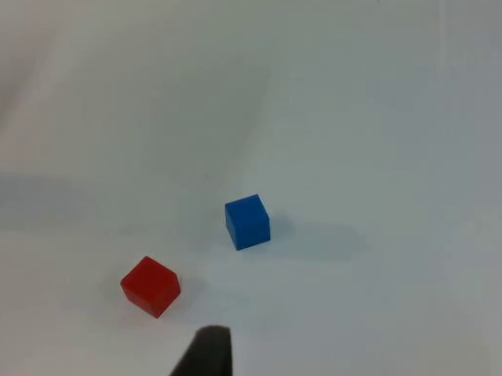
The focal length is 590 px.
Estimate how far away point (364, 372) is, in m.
0.408
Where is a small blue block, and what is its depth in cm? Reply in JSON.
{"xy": [248, 224], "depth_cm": 46.1}
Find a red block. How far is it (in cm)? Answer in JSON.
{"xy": [151, 286], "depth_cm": 43.0}
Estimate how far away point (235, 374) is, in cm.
41.1
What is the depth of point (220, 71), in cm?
63.3
